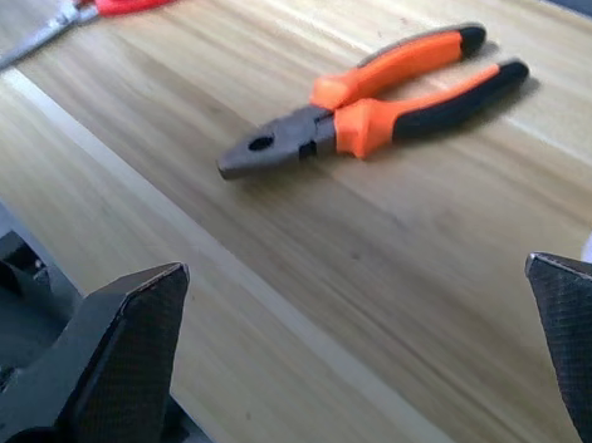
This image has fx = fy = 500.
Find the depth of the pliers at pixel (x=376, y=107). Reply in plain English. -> The pliers at pixel (x=376, y=107) lies at roughly 224 mm from the camera.
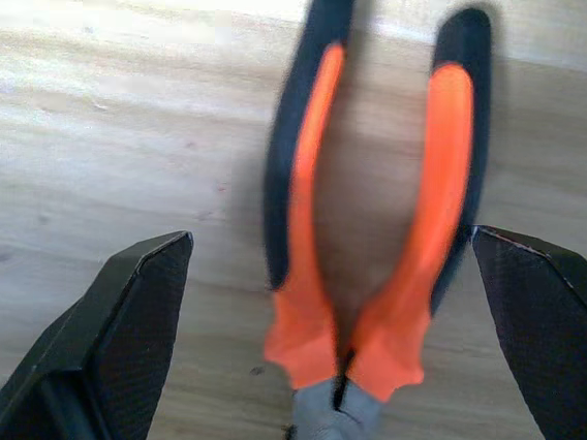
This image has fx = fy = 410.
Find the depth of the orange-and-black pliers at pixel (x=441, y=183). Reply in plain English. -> The orange-and-black pliers at pixel (x=441, y=183) lies at roughly 98 mm from the camera.
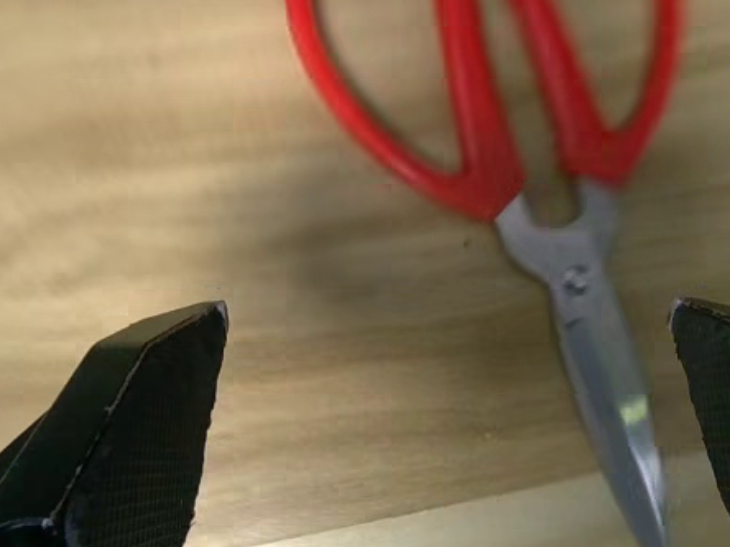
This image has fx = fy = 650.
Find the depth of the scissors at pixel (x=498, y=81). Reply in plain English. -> The scissors at pixel (x=498, y=81) lies at roughly 146 mm from the camera.
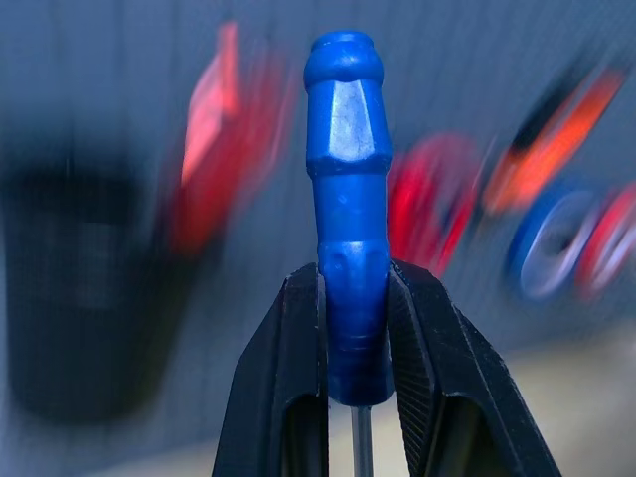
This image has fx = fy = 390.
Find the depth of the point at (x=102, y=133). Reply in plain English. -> The point at (x=102, y=133) lies at roughly 218 mm from the camera.
